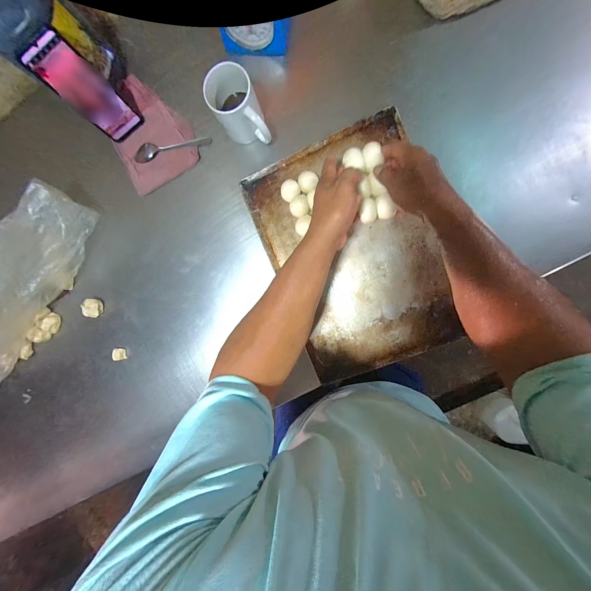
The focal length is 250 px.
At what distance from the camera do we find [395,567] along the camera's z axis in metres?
0.156

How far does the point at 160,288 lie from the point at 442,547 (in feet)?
1.919

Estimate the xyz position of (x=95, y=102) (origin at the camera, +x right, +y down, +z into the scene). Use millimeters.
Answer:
(-374, -361, 475)

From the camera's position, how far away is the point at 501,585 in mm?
144

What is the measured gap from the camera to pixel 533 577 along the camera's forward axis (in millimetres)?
144

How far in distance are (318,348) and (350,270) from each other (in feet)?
0.561

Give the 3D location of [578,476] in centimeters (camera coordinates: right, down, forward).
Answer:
(21.6, 13.8, 19.4)

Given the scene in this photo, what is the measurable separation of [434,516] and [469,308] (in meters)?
0.234

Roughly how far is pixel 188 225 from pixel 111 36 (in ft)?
1.321

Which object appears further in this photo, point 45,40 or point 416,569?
point 45,40

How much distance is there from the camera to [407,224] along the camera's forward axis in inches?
18.92

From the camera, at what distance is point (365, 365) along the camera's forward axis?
51.8 cm

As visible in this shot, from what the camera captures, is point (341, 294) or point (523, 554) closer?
point (523, 554)

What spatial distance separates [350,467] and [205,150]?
0.593 meters

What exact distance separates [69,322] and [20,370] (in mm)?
172

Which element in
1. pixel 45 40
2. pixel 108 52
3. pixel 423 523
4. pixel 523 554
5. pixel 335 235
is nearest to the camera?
pixel 523 554

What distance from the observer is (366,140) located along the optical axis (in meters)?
0.482

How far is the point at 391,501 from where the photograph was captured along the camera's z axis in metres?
0.206

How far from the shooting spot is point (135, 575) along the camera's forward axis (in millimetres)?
142

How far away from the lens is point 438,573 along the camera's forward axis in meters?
0.153

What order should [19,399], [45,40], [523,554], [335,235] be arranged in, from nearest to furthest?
[523,554] < [335,235] < [45,40] < [19,399]

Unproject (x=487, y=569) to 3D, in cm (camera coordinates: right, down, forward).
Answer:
(11.5, 16.4, 15.2)
